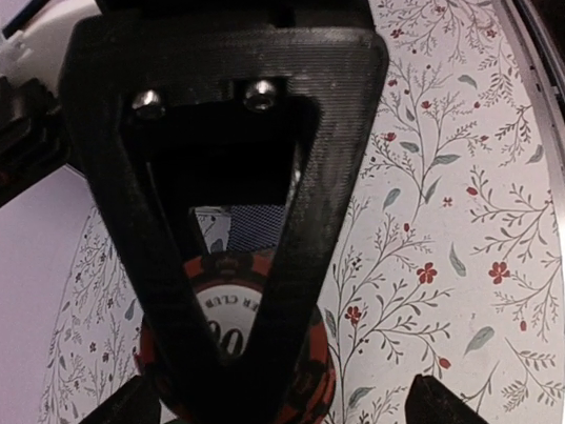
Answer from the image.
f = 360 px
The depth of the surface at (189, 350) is 6.5 cm.
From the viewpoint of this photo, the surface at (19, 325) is 46.3 cm away.
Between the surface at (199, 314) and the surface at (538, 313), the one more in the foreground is the surface at (199, 314).
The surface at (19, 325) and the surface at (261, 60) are 62.9 cm apart.
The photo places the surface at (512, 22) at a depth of 36.3 cm.
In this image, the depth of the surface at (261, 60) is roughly 5.9 cm.
